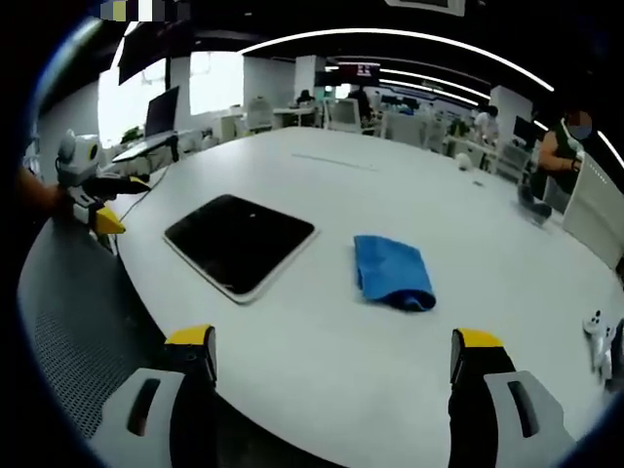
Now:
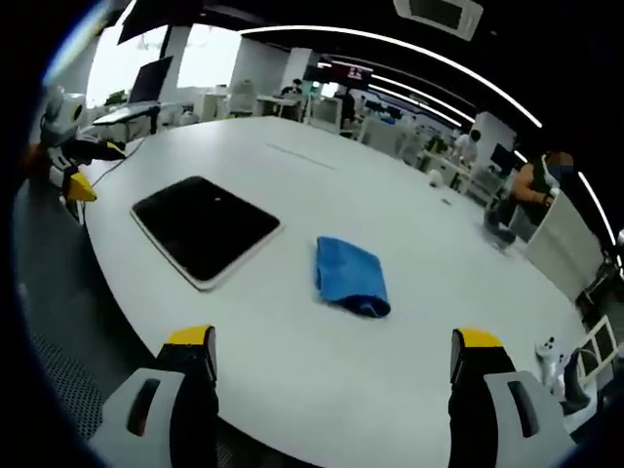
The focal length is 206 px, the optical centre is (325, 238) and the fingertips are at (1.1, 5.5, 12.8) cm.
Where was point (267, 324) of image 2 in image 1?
[309, 329]
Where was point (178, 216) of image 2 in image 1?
[213, 236]
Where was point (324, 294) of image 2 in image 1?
[366, 294]
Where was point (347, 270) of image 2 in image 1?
[388, 266]
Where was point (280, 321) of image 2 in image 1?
[322, 325]
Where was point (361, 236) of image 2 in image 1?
[398, 230]
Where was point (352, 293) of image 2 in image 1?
[395, 289]
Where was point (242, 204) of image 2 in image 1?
[275, 215]
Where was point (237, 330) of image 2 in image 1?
[278, 338]
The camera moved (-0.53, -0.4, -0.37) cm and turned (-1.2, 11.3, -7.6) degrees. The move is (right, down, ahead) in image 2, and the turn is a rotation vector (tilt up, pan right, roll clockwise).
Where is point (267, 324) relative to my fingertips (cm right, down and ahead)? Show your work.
Same point in image 1: (309, 329)
Lens distortion: too large to triangulate
Depth ≈ 18.2 cm
Right of the camera ≈ -5.6 cm
Down from the camera ≈ 8.3 cm
From the fingertips = (right, down, depth) − fingertips = (-5.6, 8.3, 18.2) − (1.1, 5.5, 12.8) = (-6.7, 2.8, 5.4) cm
Between the fingers? no
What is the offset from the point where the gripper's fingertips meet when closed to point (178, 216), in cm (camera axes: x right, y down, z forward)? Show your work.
Same point in image 1: (213, 236)
Lens distortion: too large to triangulate
Depth ≈ 24.5 cm
Right of the camera ≈ -21.4 cm
Down from the camera ≈ -3.1 cm
From the fingertips = (right, down, depth) − fingertips = (-21.4, -3.1, 24.5) − (1.1, 5.5, 12.8) = (-22.5, -8.6, 11.7) cm
Between the fingers? no
